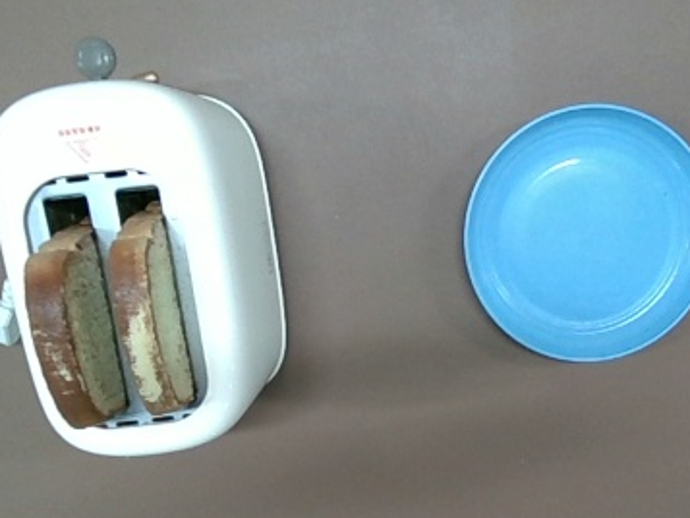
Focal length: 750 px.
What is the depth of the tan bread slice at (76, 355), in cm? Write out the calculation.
Actual span: about 10.3 cm
Edges: (53, 237), (90, 424)
Span in pixels = sqrt((90 - 53)^2 + (424 - 237)^2) = 191 px
Distance from the camera = focal length * actual span / span in pixels = 750 * 10.3 / 191 = 40.4 cm
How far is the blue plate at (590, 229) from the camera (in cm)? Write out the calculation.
Actual span: about 19.8 cm
Edges: (590, 105), (590, 360)
Span in pixels = 360 - 105 = 255 px
Distance from the camera = focal length * actual span / span in pixels = 750 * 19.8 / 255 = 58.2 cm
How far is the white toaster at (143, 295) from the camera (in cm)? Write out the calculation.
Actual span: about 21.7 cm
Edges: (114, 81), (165, 451)
Span in pixels = sqrt((165 - 114)^2 + (451 - 81)^2) = 373 px
Distance from the camera = focal length * actual span / span in pixels = 750 * 21.7 / 373 = 43.6 cm
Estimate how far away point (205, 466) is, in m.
0.63
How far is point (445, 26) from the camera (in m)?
0.56
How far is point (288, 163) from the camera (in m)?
0.58
